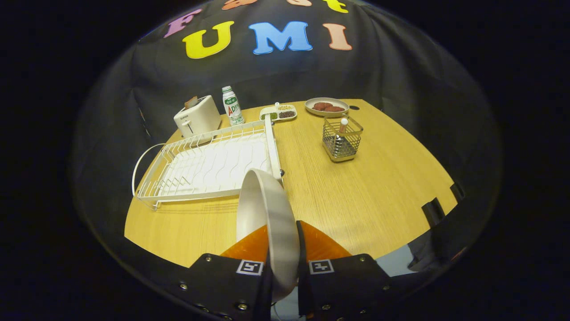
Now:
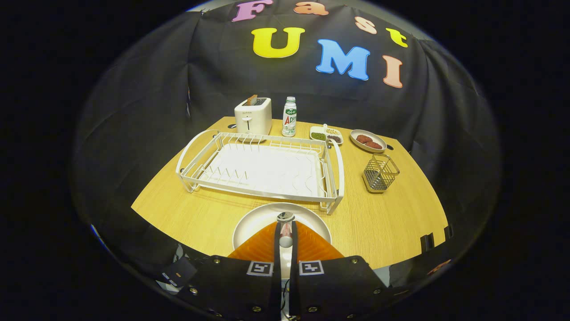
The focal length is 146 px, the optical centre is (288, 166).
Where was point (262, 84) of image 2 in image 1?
[204, 83]
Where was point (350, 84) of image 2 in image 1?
[294, 58]
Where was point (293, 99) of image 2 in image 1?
[228, 88]
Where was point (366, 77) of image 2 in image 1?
[309, 47]
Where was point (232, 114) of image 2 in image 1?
hidden
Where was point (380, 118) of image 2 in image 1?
[338, 83]
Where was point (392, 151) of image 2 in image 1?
[358, 111]
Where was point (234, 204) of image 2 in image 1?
[188, 212]
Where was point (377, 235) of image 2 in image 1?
[356, 216]
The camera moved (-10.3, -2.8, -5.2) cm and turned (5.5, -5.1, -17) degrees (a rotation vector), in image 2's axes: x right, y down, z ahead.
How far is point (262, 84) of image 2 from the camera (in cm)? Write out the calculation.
Same point in image 1: (204, 83)
Lens distortion: too large to triangulate
Depth: about 75.7 cm
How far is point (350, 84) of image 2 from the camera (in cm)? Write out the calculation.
Same point in image 1: (294, 58)
Lens distortion: too large to triangulate
Depth: about 73.3 cm
